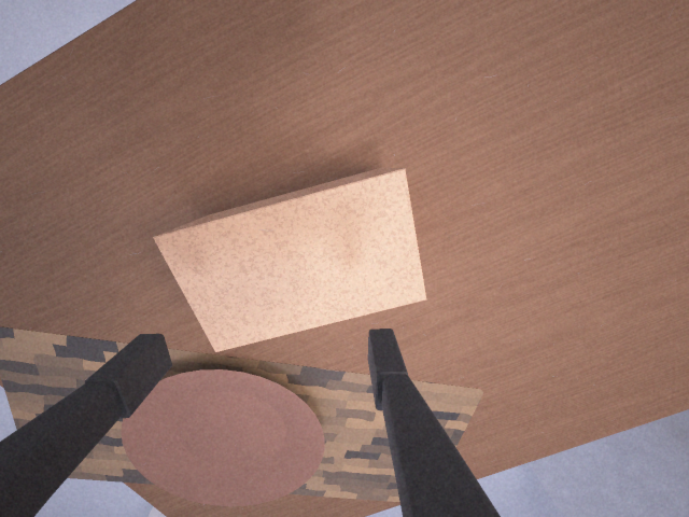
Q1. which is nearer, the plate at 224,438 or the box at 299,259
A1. box

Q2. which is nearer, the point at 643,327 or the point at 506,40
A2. point at 506,40

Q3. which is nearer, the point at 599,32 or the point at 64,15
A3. point at 599,32

